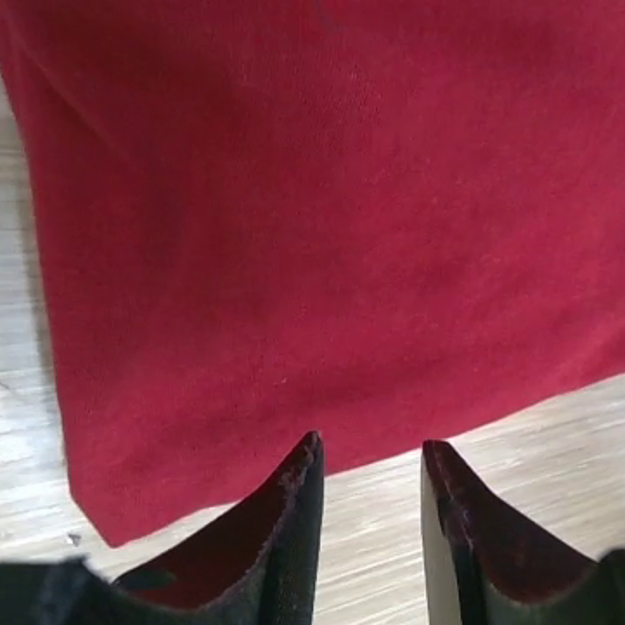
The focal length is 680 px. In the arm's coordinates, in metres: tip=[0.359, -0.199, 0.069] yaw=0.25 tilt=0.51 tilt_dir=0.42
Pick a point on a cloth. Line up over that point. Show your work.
Cloth: at (383, 194)
Going straight down, the gripper lands at: (299, 328)
Error right in the image ≈ 0.024 m
Error up in the image ≈ 0.031 m
Image right, in the arm's axes = (cos(yaw), sin(yaw)) = (cos(0.25), sin(0.25)) = (0.969, 0.247)
Image up, in the arm's axes = (-sin(yaw), cos(yaw)) = (-0.247, 0.969)
Move = error right × image right + error up × image up = 0.024 × (0.969, 0.247) + 0.031 × (-0.247, 0.969) = (0.016, 0.036) m
New position = tip + move = (0.359, -0.199) + (0.016, 0.036) = (0.375, -0.163) m
Distance to move = √(0.016² + 0.036²) = 0.039 m
Lined up to begin with (within 0.02 m)? 0.039 ≥ 0.02, so no
